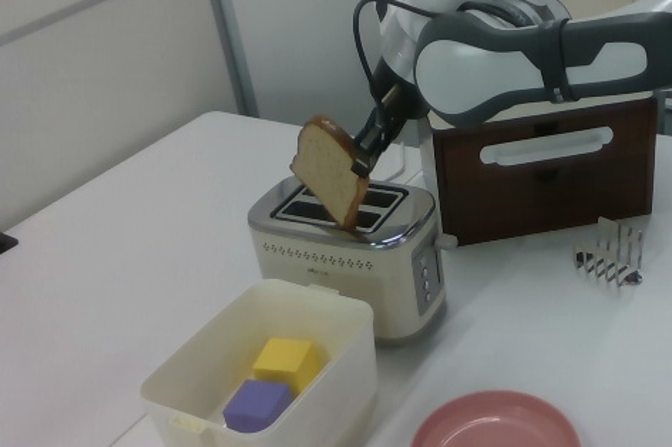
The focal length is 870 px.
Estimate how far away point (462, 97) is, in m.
0.75
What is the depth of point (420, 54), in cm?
76.0
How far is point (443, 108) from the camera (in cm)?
76.6
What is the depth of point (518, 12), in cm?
78.5
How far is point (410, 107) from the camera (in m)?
0.93
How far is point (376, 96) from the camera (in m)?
0.94
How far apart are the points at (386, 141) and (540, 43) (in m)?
0.33
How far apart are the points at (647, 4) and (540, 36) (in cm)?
8.7
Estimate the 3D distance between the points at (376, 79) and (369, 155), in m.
0.09
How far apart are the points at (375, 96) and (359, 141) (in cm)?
5.2
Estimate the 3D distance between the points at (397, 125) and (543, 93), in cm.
28.6
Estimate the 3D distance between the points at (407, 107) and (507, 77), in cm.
22.5
